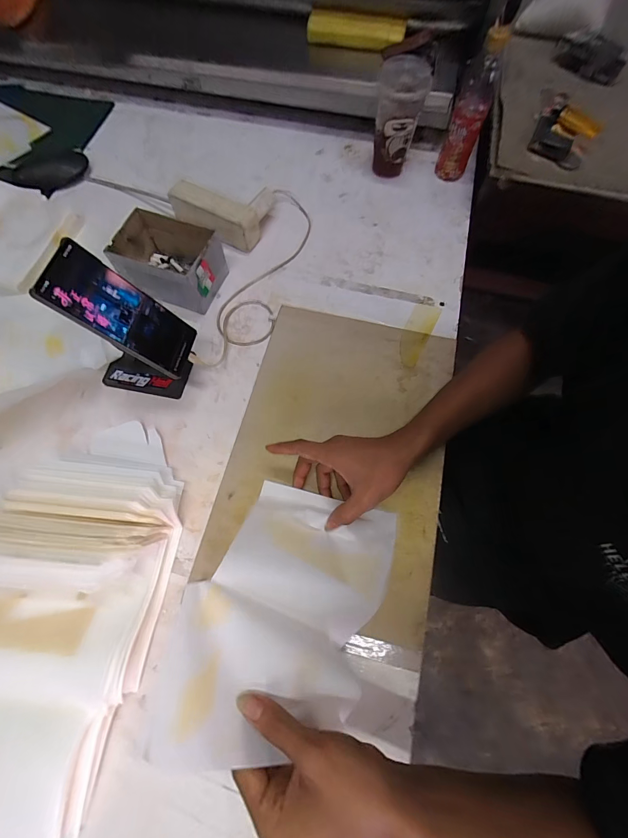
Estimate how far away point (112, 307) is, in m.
0.38
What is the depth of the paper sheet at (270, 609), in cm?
33.1
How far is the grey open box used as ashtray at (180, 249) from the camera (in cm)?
52.6
